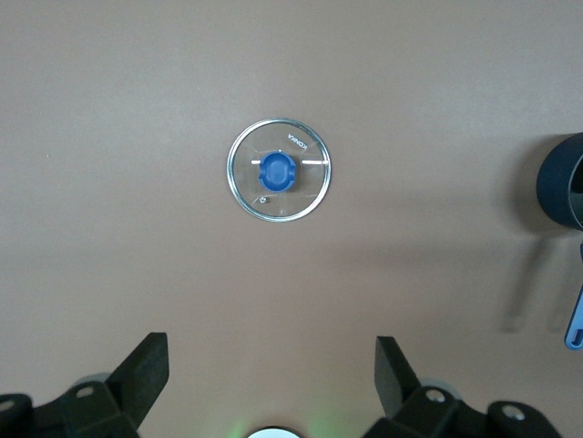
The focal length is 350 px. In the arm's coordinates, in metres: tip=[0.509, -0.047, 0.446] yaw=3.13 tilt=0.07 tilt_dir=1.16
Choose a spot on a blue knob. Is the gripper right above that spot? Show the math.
Blue knob: pixel (276, 166)
Spot straight below the gripper: (295, 218)
Offset right in the picture ≈ -0.026 m
Offset up in the picture ≈ 0.089 m
Picture right, in the arm's axes = (cos(yaw), sin(yaw)) = (cos(3.13), sin(3.13)) = (-1.000, 0.012)
Picture up, in the arm's axes = (-sin(yaw), cos(yaw)) = (-0.012, -1.000)
Move = offset right × picture right + offset up × picture up = -0.026 × (-1.000, 0.012) + 0.089 × (-0.012, -1.000) = (0.025, -0.089) m
Goal = tip + move = (0.509, -0.047) + (0.025, -0.089) = (0.534, -0.136) m
Length of the move = √(0.025² + (-0.089)²) = 0.092 m
Lined up (within 0.02 m)? 0.092 ≥ 0.02, so no
